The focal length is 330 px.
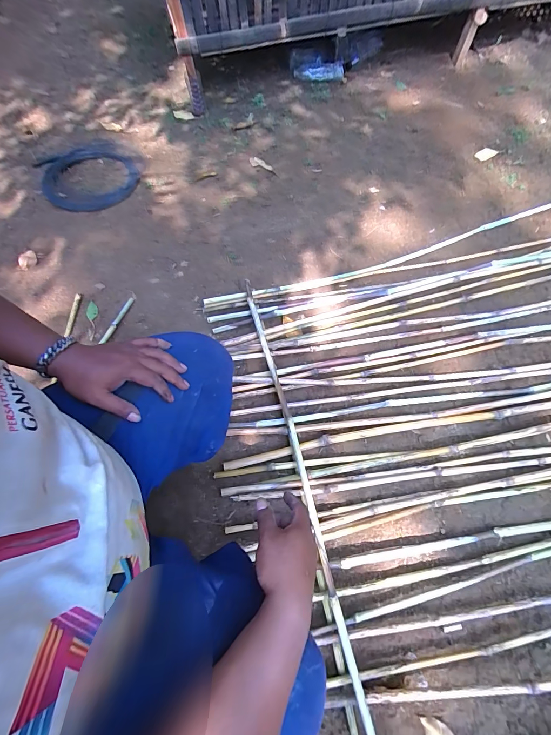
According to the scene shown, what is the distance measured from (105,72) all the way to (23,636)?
2482 millimetres

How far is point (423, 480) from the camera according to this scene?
0.77m

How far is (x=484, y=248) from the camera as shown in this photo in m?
1.06

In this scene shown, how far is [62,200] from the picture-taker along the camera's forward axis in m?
1.30

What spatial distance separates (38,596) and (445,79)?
2133 millimetres

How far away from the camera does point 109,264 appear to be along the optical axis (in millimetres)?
1113

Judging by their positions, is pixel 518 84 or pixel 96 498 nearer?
pixel 96 498

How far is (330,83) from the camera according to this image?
4.937 ft

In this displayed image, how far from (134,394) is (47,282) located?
87.8cm

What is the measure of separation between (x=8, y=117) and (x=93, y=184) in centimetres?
82.9

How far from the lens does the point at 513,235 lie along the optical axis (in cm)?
109.5

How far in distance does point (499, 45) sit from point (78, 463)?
8.105ft

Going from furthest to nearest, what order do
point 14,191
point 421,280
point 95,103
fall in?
point 95,103, point 14,191, point 421,280

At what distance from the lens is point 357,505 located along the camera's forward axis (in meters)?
0.74

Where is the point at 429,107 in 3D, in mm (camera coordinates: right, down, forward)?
(647, -1093, 1392)

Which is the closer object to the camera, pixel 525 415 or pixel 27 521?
pixel 27 521

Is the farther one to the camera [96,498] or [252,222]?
[252,222]

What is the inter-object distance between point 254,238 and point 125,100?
4.017 feet

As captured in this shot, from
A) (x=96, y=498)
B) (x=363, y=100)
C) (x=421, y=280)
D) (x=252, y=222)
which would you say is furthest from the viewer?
(x=363, y=100)

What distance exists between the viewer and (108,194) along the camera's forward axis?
1298mm

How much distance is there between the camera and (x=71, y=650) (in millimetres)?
219

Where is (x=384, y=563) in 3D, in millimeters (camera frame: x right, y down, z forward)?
(231, 415, 698)

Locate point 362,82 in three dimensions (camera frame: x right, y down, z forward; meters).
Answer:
(0.401, -1.319, 1.530)
